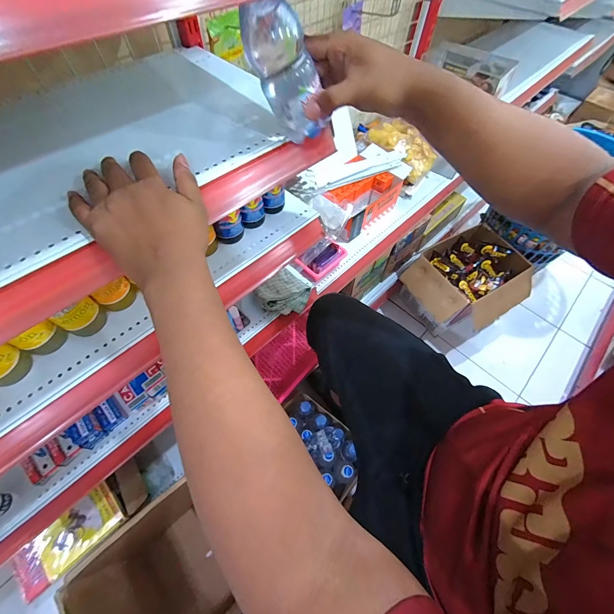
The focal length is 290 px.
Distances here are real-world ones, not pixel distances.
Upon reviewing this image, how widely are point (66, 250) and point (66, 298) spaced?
0.151 ft

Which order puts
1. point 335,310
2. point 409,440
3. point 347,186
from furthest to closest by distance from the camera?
point 347,186
point 335,310
point 409,440

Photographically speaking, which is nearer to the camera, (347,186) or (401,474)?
(401,474)

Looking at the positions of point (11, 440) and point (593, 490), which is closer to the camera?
point (593, 490)

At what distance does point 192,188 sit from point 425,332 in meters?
1.13

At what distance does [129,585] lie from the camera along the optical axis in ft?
2.29

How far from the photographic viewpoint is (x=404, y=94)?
1.068ft

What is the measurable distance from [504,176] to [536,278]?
1.24m

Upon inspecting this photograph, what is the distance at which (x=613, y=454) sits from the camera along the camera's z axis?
22.3 centimetres

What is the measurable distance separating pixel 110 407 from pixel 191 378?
18.88 inches

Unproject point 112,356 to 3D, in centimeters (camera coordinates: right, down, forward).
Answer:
(-27.7, 7.1, 41.2)

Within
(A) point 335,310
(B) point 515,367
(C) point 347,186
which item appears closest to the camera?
(A) point 335,310

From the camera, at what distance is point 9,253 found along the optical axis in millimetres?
268

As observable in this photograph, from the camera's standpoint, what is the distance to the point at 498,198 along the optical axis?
37.7 cm

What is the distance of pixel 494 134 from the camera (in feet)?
1.11

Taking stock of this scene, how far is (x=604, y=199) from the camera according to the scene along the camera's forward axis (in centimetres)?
29.9

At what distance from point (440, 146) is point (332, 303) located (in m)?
0.34

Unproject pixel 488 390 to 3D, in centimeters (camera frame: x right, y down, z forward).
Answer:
(33.8, 15.6, 53.7)

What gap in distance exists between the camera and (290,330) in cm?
96.6

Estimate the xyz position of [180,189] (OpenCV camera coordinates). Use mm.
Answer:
(-132, -122, 302)

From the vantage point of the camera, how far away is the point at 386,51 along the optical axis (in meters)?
0.31

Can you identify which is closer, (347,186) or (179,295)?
(179,295)

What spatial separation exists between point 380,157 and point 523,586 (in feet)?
3.29
